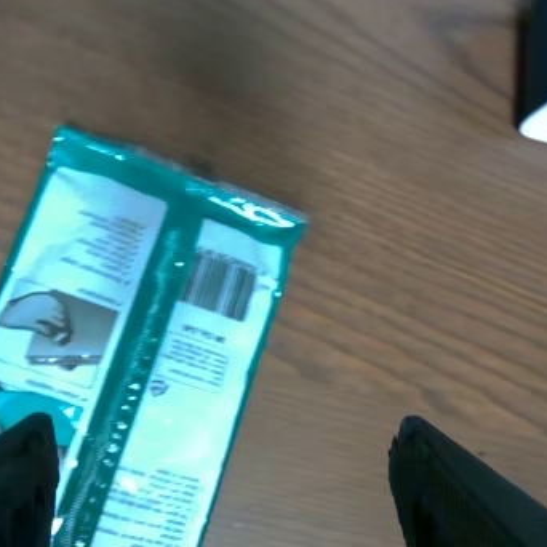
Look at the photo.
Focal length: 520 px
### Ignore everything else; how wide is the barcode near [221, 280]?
Best guess: 3 cm.

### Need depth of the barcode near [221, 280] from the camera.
27 cm, roughly.

